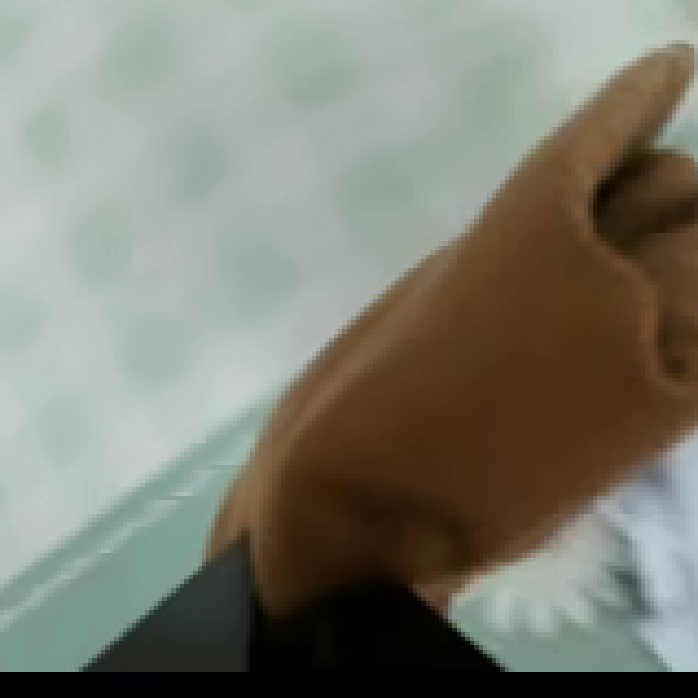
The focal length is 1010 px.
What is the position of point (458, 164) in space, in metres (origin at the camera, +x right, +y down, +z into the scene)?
(0.058, -0.098, 0.543)

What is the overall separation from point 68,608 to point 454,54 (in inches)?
16.32

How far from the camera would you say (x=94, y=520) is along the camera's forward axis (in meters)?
0.631

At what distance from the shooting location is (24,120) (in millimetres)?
642

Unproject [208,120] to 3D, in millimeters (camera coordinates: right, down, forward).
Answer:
(-84, -136, 596)

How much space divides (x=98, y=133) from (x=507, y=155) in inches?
10.15

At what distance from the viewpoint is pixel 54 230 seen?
635 mm

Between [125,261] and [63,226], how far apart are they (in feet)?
0.170

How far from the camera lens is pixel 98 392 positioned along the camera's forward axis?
62.7 cm

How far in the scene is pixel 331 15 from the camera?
22.27 inches

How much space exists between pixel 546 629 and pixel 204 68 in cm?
36.9

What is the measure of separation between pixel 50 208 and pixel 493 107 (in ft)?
0.945

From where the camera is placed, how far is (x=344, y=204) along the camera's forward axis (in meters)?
0.566

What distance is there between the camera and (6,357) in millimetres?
651

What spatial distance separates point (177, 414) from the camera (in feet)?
1.991

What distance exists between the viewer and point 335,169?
0.567 meters

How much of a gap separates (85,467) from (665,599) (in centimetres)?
35.4

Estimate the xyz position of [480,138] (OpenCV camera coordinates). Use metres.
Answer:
(0.069, -0.111, 0.538)
